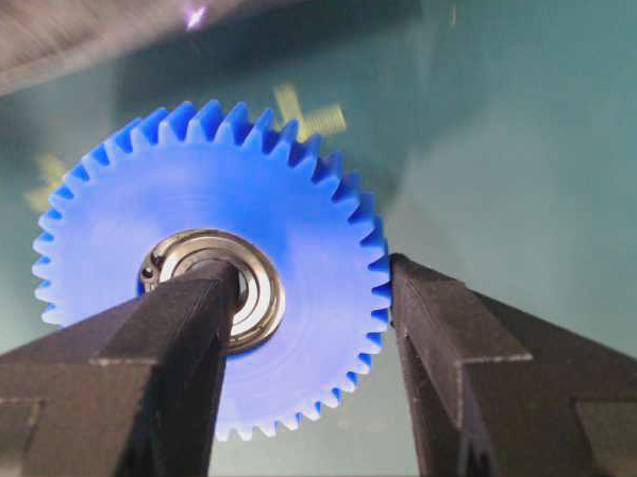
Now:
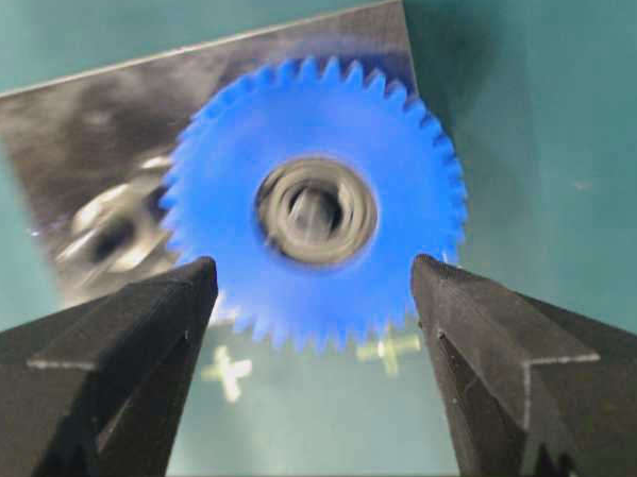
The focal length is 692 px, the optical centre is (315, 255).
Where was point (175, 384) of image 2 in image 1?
on the gripper
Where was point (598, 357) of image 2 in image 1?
on the gripper
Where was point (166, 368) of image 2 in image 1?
on the gripper
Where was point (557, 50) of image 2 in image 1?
out of view
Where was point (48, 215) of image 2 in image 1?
out of view
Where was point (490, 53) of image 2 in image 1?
out of view
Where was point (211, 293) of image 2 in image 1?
on the gripper
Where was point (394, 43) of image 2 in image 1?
out of view
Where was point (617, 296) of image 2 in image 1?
out of view
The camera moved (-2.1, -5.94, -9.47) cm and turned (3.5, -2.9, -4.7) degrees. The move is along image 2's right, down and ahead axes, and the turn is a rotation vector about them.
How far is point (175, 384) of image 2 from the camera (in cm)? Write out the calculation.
Match in image 1: it moves with the camera, so can't triangulate
Depth by eye ~ 12.9 cm
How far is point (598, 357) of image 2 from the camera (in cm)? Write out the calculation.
Match in image 1: it moves with the camera, so can't triangulate
Depth by eye ~ 9.1 cm
